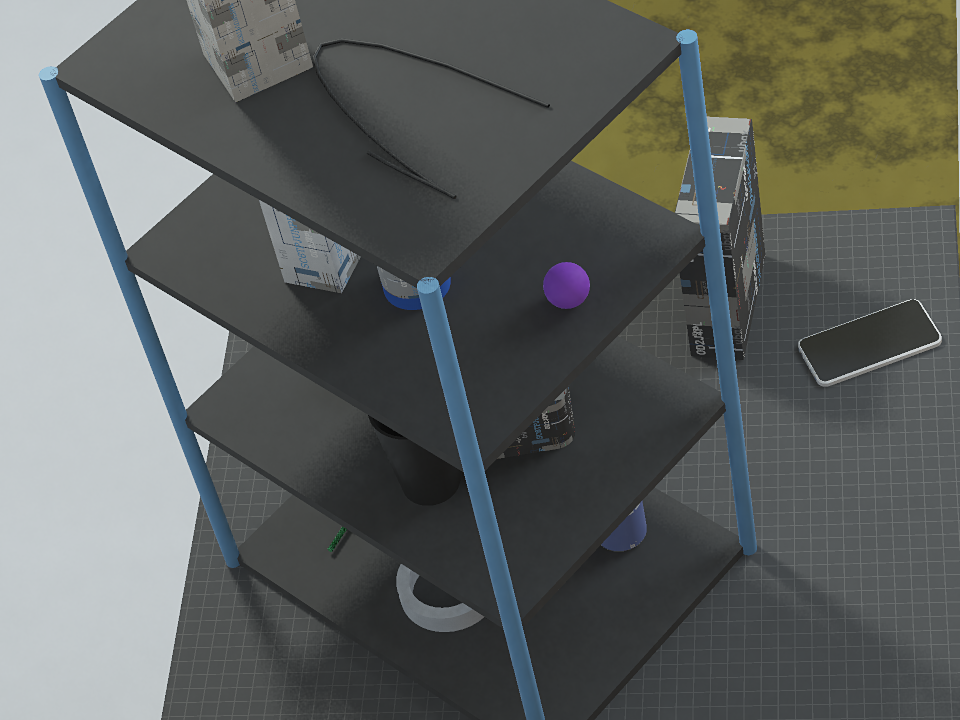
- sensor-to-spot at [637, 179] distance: 311 centimeters
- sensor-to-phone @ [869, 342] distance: 275 centimeters
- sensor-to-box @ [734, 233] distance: 265 centimeters
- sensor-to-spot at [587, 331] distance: 221 centimeters
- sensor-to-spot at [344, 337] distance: 224 centimeters
